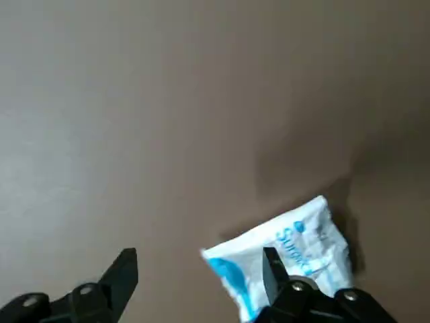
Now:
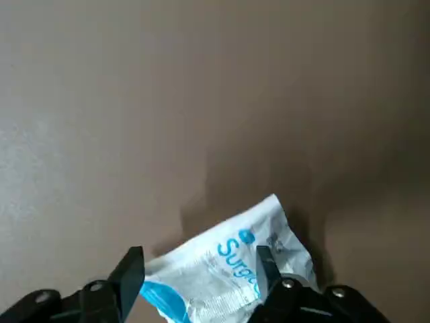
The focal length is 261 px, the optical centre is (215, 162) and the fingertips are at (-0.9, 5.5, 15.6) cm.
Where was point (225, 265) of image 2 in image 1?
[281, 247]
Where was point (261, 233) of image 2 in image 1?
[311, 224]
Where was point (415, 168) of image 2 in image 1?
out of view
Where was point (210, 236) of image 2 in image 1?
[269, 225]
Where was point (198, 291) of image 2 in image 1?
[257, 267]
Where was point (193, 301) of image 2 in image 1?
[252, 276]
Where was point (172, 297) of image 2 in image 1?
[235, 271]
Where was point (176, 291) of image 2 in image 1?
[239, 267]
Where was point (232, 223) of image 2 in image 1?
[287, 216]
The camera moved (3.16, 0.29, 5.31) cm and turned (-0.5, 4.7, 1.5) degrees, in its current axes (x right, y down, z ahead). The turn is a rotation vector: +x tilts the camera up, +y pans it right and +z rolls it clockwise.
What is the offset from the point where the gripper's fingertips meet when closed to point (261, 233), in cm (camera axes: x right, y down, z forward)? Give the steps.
Same point in image 1: (311, 224)
Lens distortion: small
With the camera's turn undone = (311, 224) rotated by (0.5, -4.7, -1.5) degrees = (289, 218)
Shift in x = 289 - 261 = 28 px
Pixels from centre = 289 - 215 = 74 px
Depth = (focal length · move right - pixels from centre · move ahead) / shift = (261 · 3.16 - 74 · 5.31) / 28 = (824.76 - 392.94) / 28 = 431.82 / 28 = 15.4 cm
Right of the camera = (x - centre x) · depth / focal length = (261 - 215) · 15.4 / 261 = 2.7 cm
Down from the camera = (y - centre y) · depth / focal length = (233 - 162) · 15.4 / 261 = 4.2 cm
From the fingertips = (right, down, depth) - fingertips = (2.7, 4.2, 15.4) - (-0.9, 5.5, 15.6) = (3.6, -1.3, -0.2) cm
Between the fingers? maybe
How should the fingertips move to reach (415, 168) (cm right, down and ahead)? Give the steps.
Same point in image 1: out of view, so can't triangulate
Depth by eye ≈ 16.3 cm
Right of the camera = (x - centre x) · depth / focal length = (415 - 215) · 16.3 / 261 = 12.5 cm
Down from the camera = (y - centre y) · depth / focal length = (168 - 162) · 16.3 / 261 = 0.4 cm
From the fingertips = (right, down, depth) - fingertips = (12.5, 0.4, 16.3) - (-0.9, 5.5, 15.6) = (13.4, -5.1, 0.7) cm
Between the fingers? no
